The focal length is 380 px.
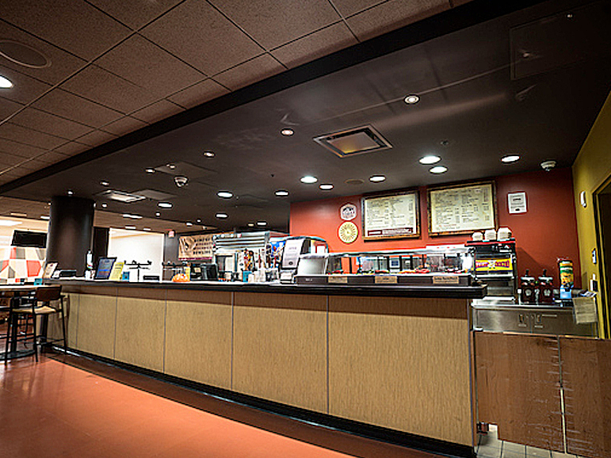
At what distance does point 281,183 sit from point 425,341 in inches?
180

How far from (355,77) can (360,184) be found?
3.49 meters

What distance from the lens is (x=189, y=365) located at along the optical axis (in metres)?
3.81

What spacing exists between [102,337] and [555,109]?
5881 millimetres

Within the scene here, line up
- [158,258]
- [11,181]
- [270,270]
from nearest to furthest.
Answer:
1. [270,270]
2. [11,181]
3. [158,258]

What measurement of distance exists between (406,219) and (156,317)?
4.39 meters

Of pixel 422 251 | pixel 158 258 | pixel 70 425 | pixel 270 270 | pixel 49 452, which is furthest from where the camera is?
pixel 158 258

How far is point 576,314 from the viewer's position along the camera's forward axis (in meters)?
3.30

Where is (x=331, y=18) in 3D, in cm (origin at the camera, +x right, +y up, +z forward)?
(19, 149, 267)

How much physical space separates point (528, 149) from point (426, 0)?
9.85 feet

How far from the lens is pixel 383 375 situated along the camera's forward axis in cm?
254

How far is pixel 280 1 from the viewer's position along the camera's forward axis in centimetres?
251

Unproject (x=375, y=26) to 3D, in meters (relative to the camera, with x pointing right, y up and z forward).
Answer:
(0.51, 1.47, 2.72)

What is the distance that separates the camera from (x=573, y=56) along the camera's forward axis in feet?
8.81

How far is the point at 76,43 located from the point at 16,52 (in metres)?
0.58

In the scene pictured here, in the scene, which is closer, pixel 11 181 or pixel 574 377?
pixel 574 377

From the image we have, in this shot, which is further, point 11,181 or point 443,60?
point 11,181

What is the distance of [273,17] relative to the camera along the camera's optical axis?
2.66 metres

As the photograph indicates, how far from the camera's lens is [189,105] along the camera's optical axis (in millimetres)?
4023

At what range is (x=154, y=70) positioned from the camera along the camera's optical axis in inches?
134

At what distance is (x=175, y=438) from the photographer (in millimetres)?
2636

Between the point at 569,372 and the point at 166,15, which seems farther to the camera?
the point at 166,15

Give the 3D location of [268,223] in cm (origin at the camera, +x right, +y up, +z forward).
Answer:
(-112, 18, 1149)
